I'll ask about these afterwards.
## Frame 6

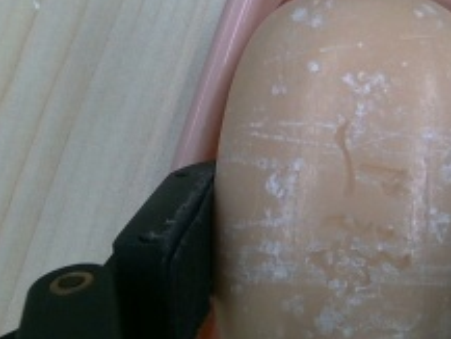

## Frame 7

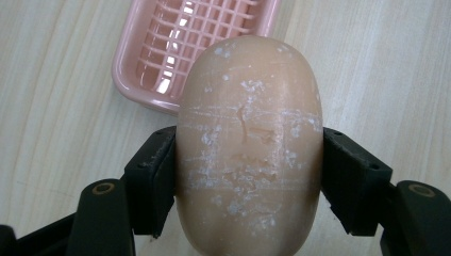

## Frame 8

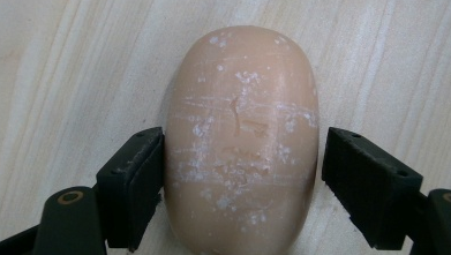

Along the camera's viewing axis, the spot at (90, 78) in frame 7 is 17 centimetres out.
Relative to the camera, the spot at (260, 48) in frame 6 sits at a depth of 8 centimetres.
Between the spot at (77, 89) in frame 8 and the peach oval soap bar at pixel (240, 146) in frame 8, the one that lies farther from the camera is the spot at (77, 89) in frame 8.
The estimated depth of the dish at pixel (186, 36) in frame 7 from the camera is 16 centimetres.
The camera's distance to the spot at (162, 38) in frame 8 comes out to 12 centimetres.
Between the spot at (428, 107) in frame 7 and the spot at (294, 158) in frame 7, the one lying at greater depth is the spot at (428, 107) in frame 7.
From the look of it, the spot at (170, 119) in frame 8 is 8 centimetres from the camera.
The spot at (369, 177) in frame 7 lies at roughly 7 centimetres from the camera.
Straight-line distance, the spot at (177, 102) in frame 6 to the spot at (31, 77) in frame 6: 5 centimetres.
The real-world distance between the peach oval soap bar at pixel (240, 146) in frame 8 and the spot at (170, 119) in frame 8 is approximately 3 centimetres.
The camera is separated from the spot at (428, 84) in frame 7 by 16 centimetres.
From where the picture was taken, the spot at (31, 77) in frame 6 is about 16 centimetres away.
